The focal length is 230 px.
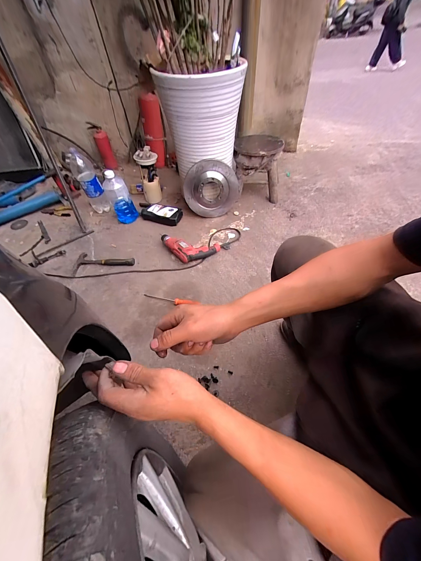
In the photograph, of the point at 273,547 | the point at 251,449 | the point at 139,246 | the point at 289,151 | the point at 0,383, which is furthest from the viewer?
the point at 289,151

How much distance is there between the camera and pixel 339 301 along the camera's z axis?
335 mm

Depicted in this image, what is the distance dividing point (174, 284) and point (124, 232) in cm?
51.1

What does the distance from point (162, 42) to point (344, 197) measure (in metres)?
1.131

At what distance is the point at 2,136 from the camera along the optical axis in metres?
1.411

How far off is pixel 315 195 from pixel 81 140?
1.578 meters

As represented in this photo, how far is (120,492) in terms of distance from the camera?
184 millimetres

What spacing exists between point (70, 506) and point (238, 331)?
24.4 cm

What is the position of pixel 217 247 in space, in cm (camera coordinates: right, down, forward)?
(3.6, -15.5, 112.4)

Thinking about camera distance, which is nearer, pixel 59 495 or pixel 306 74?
pixel 59 495

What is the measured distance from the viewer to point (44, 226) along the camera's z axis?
136.4cm

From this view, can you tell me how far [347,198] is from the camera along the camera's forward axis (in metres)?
1.349

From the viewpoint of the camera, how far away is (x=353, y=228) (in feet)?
3.817

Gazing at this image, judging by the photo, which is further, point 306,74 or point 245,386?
point 306,74

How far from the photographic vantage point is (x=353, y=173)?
1.530 meters

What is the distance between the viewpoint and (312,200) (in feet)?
4.443

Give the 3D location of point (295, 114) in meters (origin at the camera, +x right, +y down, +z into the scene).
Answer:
(0.580, -1.131, 1.624)

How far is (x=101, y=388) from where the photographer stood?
0.273 metres

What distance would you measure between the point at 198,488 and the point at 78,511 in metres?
0.288

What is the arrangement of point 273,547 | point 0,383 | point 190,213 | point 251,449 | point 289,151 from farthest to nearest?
point 289,151 → point 190,213 → point 273,547 → point 251,449 → point 0,383

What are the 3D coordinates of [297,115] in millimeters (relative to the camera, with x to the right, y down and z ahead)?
(601, -1139, 1639)

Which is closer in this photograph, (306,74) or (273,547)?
(273,547)

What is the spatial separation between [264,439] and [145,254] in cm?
99.8
